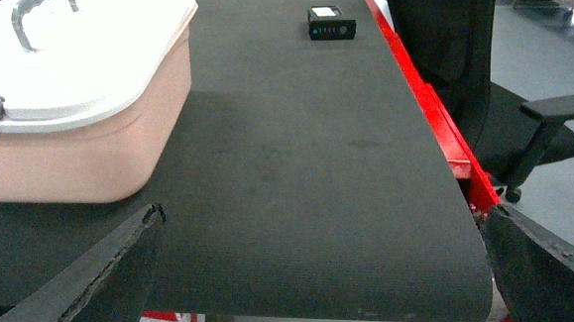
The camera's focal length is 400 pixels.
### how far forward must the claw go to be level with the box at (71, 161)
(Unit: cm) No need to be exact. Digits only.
22

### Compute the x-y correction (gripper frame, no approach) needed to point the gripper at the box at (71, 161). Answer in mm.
207 left and 140 down

